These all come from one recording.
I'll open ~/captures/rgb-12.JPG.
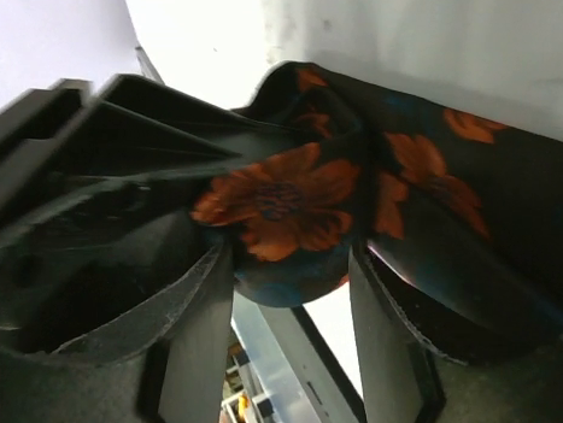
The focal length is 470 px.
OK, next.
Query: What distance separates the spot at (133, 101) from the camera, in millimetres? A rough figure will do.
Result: 176
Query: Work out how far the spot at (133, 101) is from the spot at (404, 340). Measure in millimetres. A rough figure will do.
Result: 140
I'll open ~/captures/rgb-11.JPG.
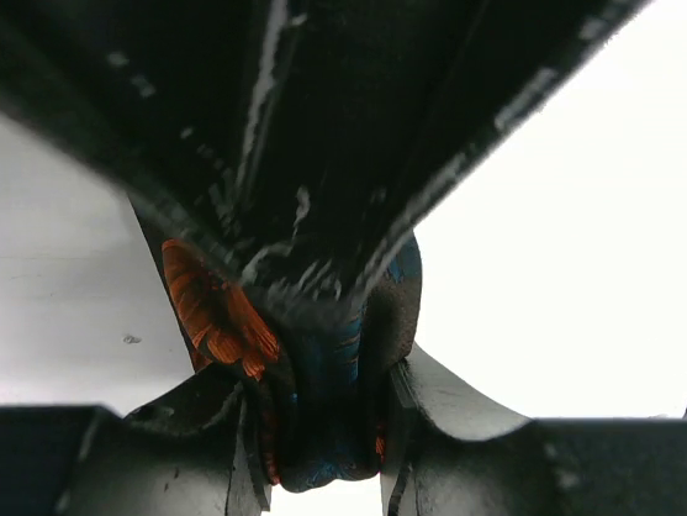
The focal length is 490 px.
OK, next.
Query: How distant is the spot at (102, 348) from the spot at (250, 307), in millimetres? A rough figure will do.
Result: 74
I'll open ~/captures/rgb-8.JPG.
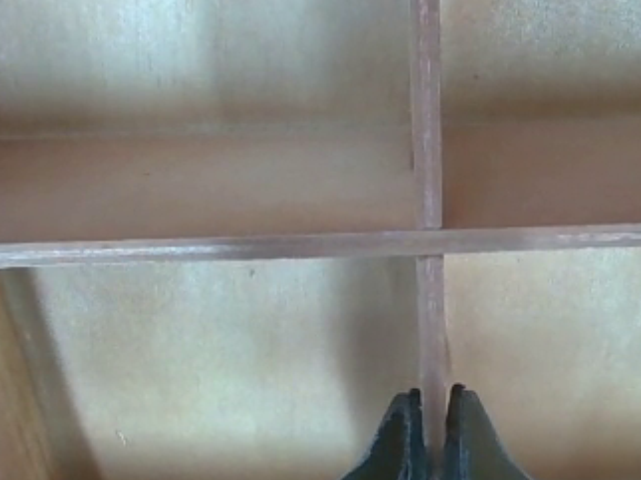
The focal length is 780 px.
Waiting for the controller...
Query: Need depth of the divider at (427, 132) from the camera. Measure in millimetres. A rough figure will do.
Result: 109
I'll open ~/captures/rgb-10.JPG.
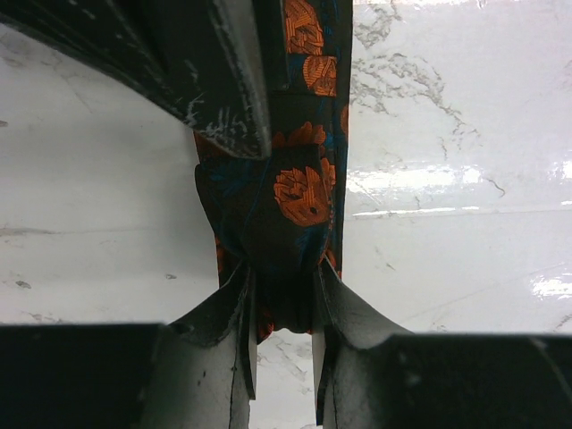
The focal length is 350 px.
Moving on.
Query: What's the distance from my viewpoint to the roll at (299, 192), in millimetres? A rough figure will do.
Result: 120
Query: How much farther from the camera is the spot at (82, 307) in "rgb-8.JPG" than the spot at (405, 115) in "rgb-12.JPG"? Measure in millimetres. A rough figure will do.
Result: 38
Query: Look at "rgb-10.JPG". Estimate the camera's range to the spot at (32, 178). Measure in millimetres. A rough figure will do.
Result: 160
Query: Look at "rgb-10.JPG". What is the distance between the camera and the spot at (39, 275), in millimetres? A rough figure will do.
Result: 180
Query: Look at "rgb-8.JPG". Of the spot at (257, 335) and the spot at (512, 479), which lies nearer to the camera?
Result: spot at (512, 479)
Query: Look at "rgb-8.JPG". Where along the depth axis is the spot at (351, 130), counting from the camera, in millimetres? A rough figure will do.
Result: 152
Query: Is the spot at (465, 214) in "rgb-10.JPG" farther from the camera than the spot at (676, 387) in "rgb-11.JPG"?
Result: No
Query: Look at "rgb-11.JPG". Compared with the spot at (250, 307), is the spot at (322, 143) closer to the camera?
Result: Yes
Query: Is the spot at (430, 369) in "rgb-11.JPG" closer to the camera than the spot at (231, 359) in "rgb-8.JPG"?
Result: Yes
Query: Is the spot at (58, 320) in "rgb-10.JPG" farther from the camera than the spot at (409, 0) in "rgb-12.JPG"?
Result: Yes
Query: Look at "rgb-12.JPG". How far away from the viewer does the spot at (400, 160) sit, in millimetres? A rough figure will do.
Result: 138
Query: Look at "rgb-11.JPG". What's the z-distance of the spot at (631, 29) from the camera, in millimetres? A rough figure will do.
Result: 154
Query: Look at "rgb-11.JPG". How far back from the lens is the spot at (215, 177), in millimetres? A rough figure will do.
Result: 63
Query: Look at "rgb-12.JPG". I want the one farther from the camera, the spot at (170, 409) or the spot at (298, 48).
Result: spot at (298, 48)
